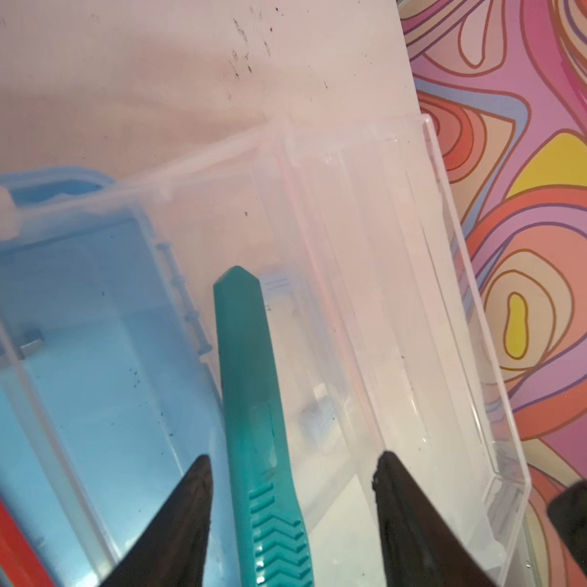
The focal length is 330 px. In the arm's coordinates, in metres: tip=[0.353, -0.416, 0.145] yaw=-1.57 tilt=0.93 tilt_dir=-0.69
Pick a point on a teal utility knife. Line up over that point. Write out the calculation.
Teal utility knife: at (274, 557)
Where the gripper would land: (289, 478)
Gap right in the image ≈ 0.027 m (measured in the arm's xy plane; from this camera angle, the point appears left of the landing spot)
Gap up in the image ≈ -0.043 m
Image right, in the arm's axes = (cos(yaw), sin(yaw)) = (cos(-1.57), sin(-1.57)) = (0.001, -1.000)
Image up, in the arm's axes = (-sin(yaw), cos(yaw)) = (1.000, 0.001)
Move = gap right · image right + gap up · image up = 0.027 · (0.001, -1.000) + (-0.043) · (1.000, 0.001) = (-0.043, -0.027) m
Goal = tip + move = (0.353, -0.416) + (-0.043, -0.027) = (0.310, -0.443) m
Distance to move = √((-0.043)² + (-0.027)²) = 0.051 m
Already lined up (within 0.02 m)? 0.051 ≥ 0.02, so no
